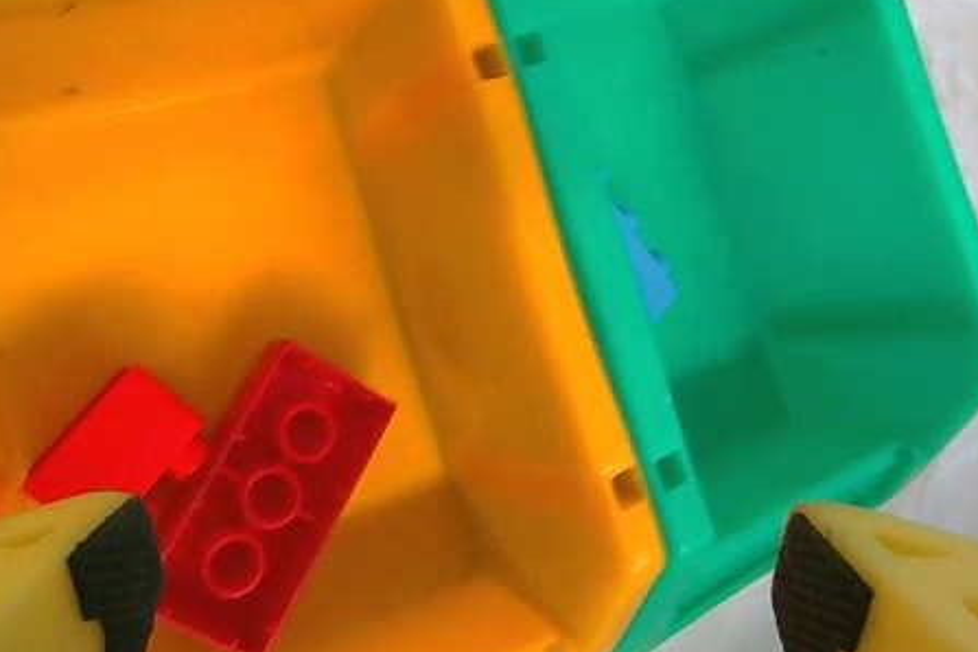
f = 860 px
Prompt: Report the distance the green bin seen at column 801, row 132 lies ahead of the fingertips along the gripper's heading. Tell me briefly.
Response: 0.17 m.

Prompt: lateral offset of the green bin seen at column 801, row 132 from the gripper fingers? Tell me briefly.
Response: It's 0.10 m to the right.

